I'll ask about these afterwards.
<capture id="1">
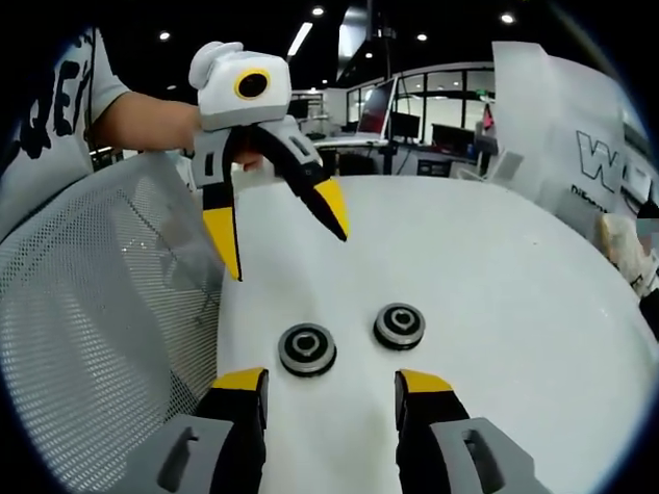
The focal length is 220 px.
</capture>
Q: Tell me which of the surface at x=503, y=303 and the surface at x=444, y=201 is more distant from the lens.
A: the surface at x=444, y=201
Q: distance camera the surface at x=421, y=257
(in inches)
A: 10.8 inches
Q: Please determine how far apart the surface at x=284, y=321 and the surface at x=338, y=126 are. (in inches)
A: 152.6 inches
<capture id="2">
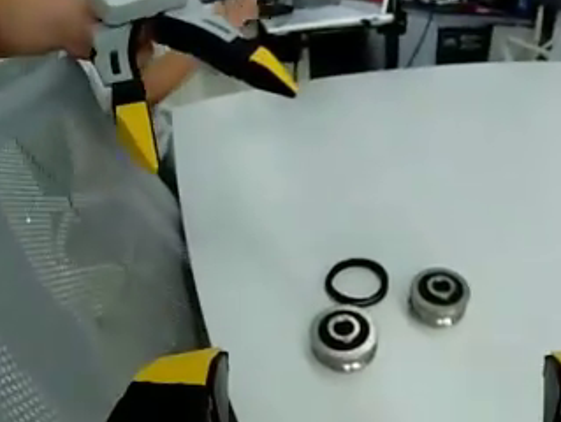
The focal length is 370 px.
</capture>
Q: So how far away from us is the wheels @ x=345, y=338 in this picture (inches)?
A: 8.3 inches
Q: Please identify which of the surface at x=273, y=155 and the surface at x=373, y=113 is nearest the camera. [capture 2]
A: the surface at x=273, y=155
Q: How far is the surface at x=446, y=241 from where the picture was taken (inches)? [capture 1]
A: 12.4 inches
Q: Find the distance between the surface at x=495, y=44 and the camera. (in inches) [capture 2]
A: 63.1 inches
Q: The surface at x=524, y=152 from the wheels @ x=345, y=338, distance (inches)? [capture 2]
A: 14.1 inches
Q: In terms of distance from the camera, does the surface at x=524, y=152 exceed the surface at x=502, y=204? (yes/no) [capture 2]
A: yes
